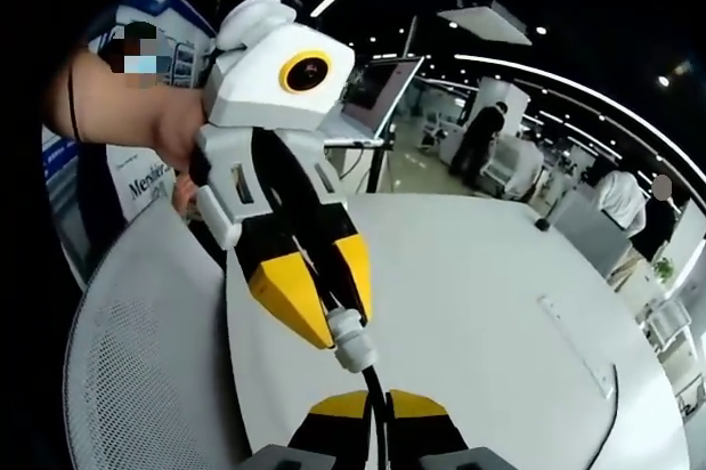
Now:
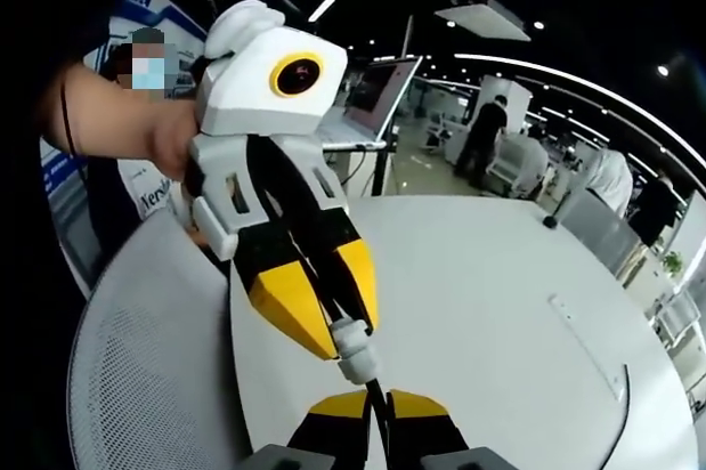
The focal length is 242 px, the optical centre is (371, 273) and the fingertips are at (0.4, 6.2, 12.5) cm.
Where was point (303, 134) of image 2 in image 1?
[307, 129]
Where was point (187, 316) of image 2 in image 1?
[184, 307]
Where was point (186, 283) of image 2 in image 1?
[183, 273]
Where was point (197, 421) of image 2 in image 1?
[195, 417]
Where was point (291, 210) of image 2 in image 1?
[292, 203]
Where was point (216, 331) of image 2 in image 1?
[212, 323]
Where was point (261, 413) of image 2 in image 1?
[257, 411]
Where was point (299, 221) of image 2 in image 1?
[300, 214]
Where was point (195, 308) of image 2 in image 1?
[191, 299]
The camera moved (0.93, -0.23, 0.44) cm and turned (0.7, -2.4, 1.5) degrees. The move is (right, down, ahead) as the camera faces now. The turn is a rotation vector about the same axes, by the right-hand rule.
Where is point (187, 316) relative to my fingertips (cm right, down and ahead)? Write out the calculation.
In image 1: (184, 307)
Lens distortion: significant, but it mostly cancels in the depth
Corrected for the turn = (184, 307) rotated by (-0.7, 2.4, -1.5) degrees = (200, 314)
Disparity in x = 200 - 187 = 13 px
Pixels from centre = 200 - 371 = -171 px
Depth = (focal length · move right - pixels from centre · move ahead) / disparity = (242 · 0.93 - (-171) · 0.44) / 13 = (225.06 - (-75.24)) / 13 = 300.3 / 13 = 23.1 cm
Right of the camera ≈ -22.6 cm
Down from the camera ≈ 5.3 cm
From the fingertips = (right, down, depth) - fingertips = (-22.6, 5.3, 23.1) - (0.4, 6.2, 12.5) = (-23.0, -0.9, 10.6) cm
Would closing now pinch that exact spot? no
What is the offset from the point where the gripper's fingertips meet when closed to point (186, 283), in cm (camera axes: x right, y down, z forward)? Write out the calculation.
In image 1: (183, 273)
Lens distortion: significant, but it mostly cancels in the depth
Corrected for the turn = (183, 273) rotated by (-0.7, 2.4, -1.5) degrees = (199, 281)
Disparity in x = 199 - 186 = 13 px
Pixels from centre = 199 - 371 = -172 px
Depth = (focal length · move right - pixels from centre · move ahead) / disparity = (242 · 0.93 - (-172) · 0.44) / 13 = (225.06 - (-75.68)) / 13 = 300.74 / 13 = 23.1 cm
Right of the camera ≈ -22.5 cm
Down from the camera ≈ 1.2 cm
From the fingertips = (right, down, depth) - fingertips = (-22.5, 1.2, 23.1) - (0.4, 6.2, 12.5) = (-22.9, -5.0, 10.6) cm
Would closing now pinch that exact spot? no
